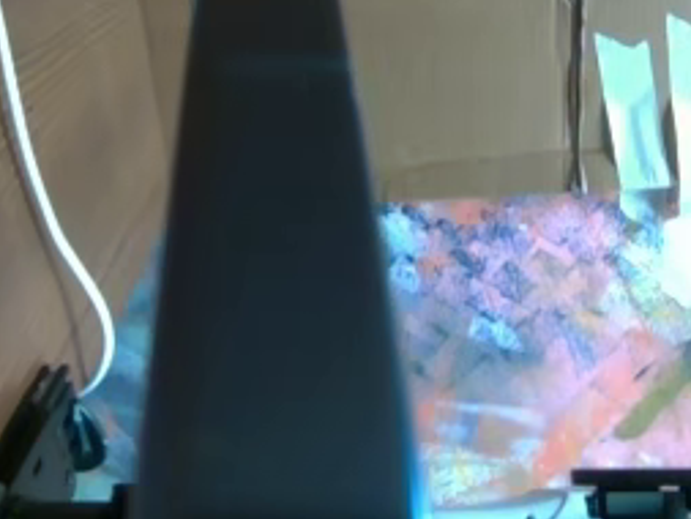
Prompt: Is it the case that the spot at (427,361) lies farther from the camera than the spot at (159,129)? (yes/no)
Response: yes

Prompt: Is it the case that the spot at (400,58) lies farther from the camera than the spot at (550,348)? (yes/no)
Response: no

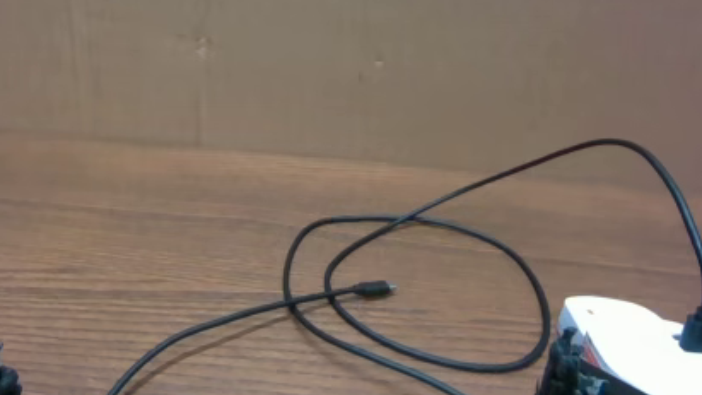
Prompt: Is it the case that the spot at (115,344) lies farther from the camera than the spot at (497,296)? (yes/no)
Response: no

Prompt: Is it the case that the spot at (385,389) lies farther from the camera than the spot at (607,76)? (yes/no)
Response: no

